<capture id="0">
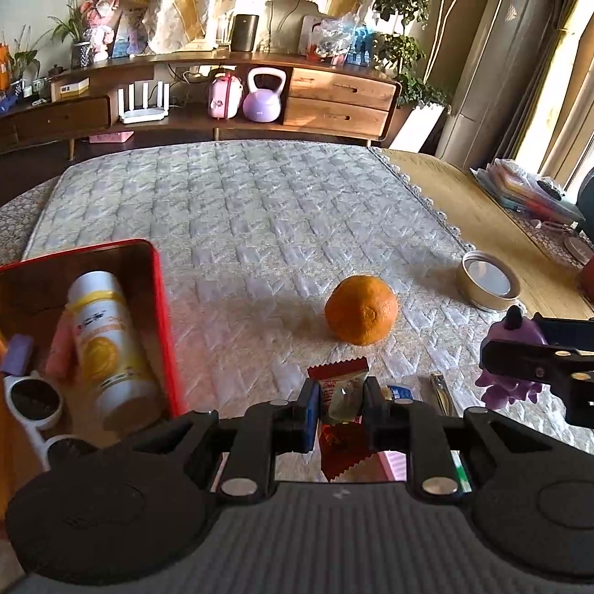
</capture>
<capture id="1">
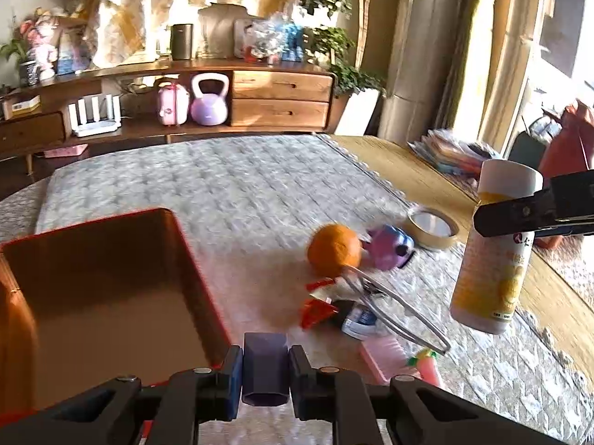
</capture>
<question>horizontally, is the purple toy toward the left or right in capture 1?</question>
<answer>right</answer>
